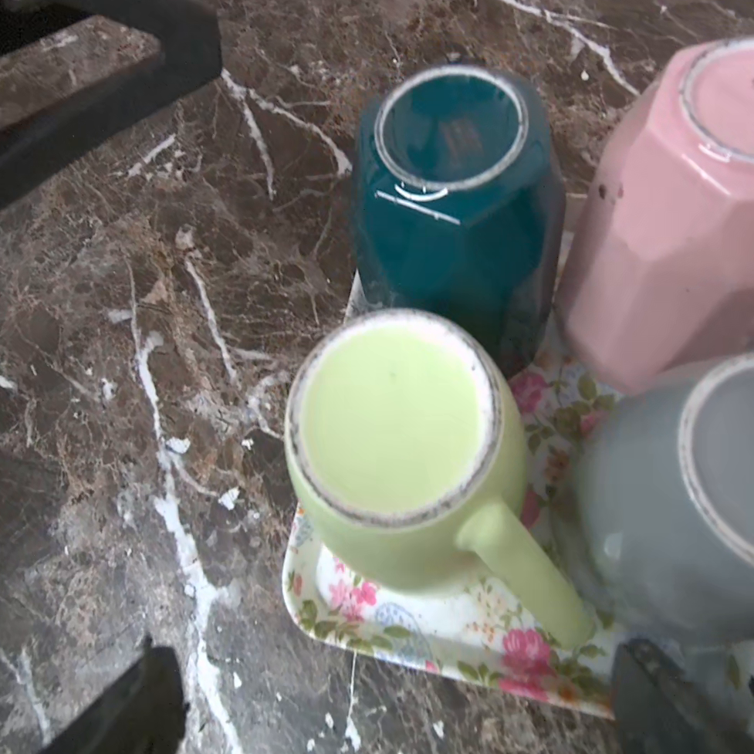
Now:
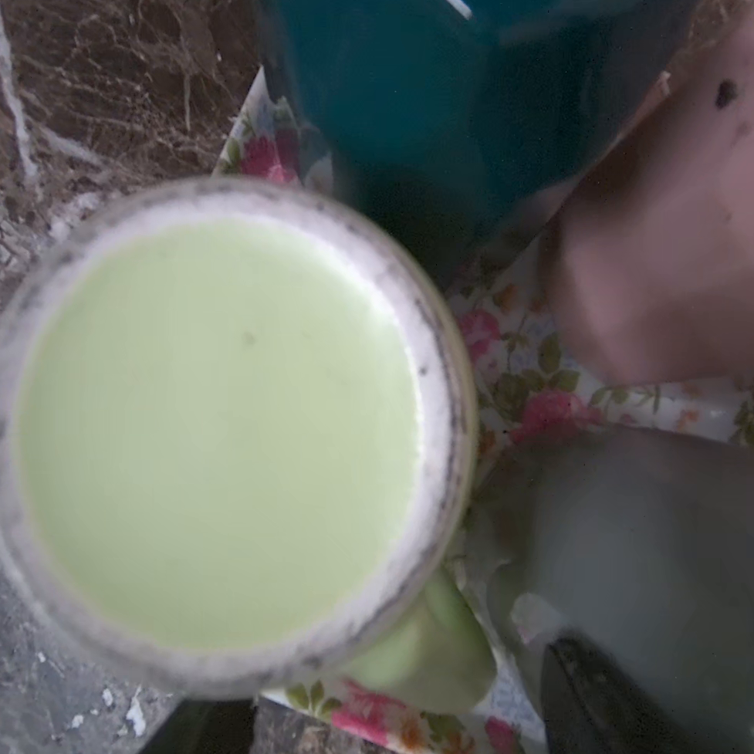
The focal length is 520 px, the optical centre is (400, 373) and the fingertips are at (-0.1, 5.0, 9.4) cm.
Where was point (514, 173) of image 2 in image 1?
[504, 279]
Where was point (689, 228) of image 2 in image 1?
[613, 263]
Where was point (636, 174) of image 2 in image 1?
[582, 253]
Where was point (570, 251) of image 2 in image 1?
[568, 318]
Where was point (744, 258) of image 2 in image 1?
[643, 261]
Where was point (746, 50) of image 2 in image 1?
[602, 170]
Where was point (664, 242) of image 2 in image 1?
[606, 279]
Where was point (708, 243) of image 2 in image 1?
[625, 265]
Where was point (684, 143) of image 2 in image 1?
[596, 222]
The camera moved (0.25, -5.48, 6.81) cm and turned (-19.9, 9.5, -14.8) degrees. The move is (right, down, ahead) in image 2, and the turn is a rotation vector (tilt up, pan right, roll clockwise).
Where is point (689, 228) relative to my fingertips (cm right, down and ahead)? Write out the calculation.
Same point in image 1: (613, 263)
Lens distortion: small
With the camera's turn undone = (613, 263) rotated by (19.9, -9.5, 14.8) degrees = (584, 121)
Parallax in y = 121 − 228 = -107 px
Pixels from centre = 121 − 373 = -252 px
Depth = (focal length × move down − pixels from centre × move ahead) ÷ parallax = (520 × (-5.48) − (-252) × 6.81) ÷ (-107) = (-2849.6 − (-1716.12)) ÷ (-107) = -1133.48 ÷ (-107) = 10.6 cm
Right of the camera ≈ 5.9 cm
Down from the camera ≈ -2.8 cm
Offset = (right, down, depth) − fingertips = (5.9, -2.8, 10.6) − (-0.1, 5.0, 9.4) = (6.0, -7.8, 1.2) cm
Is that point where the fingertips would close? no
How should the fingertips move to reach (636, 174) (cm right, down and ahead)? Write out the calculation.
Same point in image 1: (582, 253)
Lens distortion: small
With the camera's turn undone = (582, 253) rotated by (19.9, -9.5, 14.8) degrees = (558, 99)
Parallax in x = 558 − 636 = -78 px
Pixels from centre = 558 − 400 = 158 px
Depth = (focal length × move right − pixels from centre × move ahead) ÷ parallax = (520 × 0.25 − 158 × 6.81) ÷ (-78) = (130 − 1075.98) ÷ (-78) = -945.98 ÷ (-78) = 12.1 cm
Right of the camera ≈ 5.5 cm
Down from the camera ≈ -4.4 cm
Offset = (right, down, depth) − fingertips = (5.5, -4.4, 12.1) − (-0.1, 5.0, 9.4) = (5.6, -9.4, 2.7) cm
Is that point where the fingertips would close? no
